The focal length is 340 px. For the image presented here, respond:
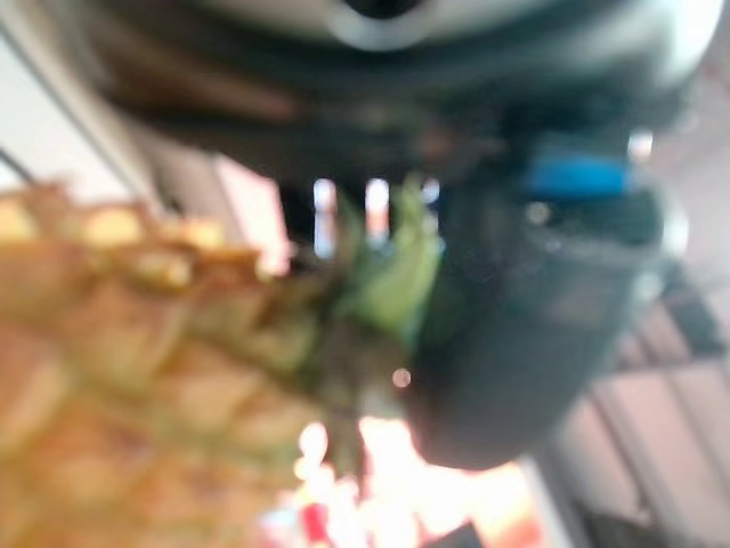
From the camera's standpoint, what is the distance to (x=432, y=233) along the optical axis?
3.40 inches

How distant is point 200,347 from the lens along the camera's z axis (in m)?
0.071

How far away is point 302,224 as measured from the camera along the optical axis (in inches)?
3.95

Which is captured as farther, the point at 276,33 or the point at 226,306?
the point at 226,306

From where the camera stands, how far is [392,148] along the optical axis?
59 millimetres

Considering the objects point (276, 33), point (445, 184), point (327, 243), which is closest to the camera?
point (276, 33)

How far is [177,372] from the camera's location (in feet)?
0.223

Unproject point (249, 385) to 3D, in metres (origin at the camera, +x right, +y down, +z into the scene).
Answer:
(-0.029, 0.021, 0.075)

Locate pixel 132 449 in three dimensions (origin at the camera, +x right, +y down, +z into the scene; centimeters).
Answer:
(-4.6, 3.0, 6.4)

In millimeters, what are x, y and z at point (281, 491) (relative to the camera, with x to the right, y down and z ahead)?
(-22, 45, 76)

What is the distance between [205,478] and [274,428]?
0.015 meters

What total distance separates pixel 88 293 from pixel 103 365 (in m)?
0.015

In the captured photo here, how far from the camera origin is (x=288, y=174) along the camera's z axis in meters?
0.068

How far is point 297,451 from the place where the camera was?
0.078 meters

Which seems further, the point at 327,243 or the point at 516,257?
the point at 327,243

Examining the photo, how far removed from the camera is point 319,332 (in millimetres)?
86

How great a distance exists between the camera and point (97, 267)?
7.0 cm

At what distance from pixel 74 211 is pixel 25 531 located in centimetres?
6.1

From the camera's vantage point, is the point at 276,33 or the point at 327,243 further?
the point at 327,243

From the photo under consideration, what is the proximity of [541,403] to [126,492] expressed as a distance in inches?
3.02

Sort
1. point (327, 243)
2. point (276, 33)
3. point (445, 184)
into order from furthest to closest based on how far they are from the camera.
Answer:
point (327, 243), point (445, 184), point (276, 33)
